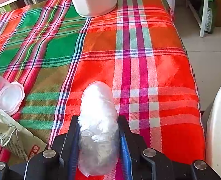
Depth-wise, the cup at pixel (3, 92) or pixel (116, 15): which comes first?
The cup at pixel (3, 92).
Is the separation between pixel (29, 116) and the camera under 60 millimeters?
No.
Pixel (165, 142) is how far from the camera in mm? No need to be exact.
119 millimeters.
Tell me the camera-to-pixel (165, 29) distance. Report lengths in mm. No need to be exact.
204 millimeters.
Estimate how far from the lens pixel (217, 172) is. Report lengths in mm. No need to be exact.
95 millimeters.
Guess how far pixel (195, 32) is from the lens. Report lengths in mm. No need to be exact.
943 millimeters.
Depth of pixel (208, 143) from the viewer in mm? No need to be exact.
114 millimeters.
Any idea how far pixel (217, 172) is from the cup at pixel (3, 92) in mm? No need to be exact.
210 millimeters.
